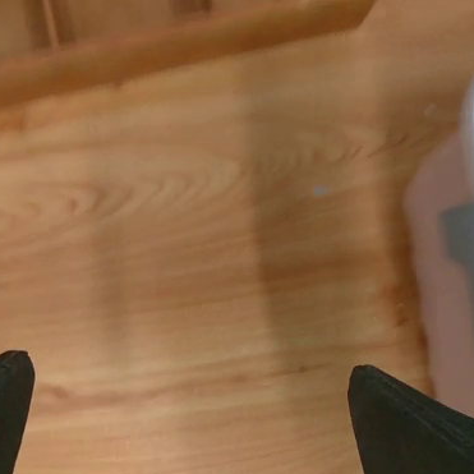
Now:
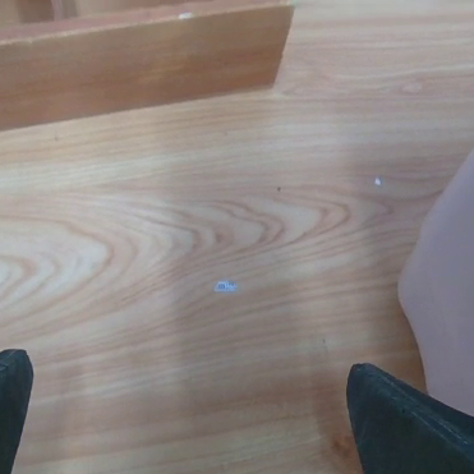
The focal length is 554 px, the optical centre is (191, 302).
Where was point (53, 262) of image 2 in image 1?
[205, 175]
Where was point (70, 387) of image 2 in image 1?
[224, 258]
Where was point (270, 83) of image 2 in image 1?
[360, 23]
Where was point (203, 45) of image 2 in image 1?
[314, 14]
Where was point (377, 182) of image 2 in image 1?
[428, 109]
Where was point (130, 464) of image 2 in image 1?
[261, 303]
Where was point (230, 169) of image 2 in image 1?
[325, 100]
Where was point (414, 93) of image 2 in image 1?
[469, 29]
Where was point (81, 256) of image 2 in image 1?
[223, 170]
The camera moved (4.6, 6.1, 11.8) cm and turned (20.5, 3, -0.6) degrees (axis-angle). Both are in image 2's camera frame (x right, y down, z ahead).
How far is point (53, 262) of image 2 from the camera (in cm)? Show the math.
Same point in image 1: (205, 175)
Lens distortion: small
Corrected for the turn = (205, 175) rotated by (-20.5, -3, 0.6) degrees = (176, 376)
Disparity in x = 176 - 53 = 123 px
Pixels from centre = 176 - 191 = -15 px
Depth = (focal length × move right - pixels from centre × move ahead) / disparity = (554 × 4.6 - (-15) × 11.8) / 123 = (2548.4 - (-177)) / 123 = 2725.4 / 123 = 22.2 cm
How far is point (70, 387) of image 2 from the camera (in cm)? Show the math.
Same point in image 1: (224, 258)
Lens distortion: small
Corrected for the turn = (224, 258) rotated by (-20.5, -3, 0.6) degrees = (195, 461)
Disparity in x = 195 - 70 = 125 px
Pixels from centre = 195 - 191 = 4 px
Depth = (focal length × move right - pixels from centre × move ahead) / disparity = (554 × 4.6 - 4 × 11.8) / 125 = (2548.4 - 47.2) / 125 = 2501.2 / 125 = 20.0 cm
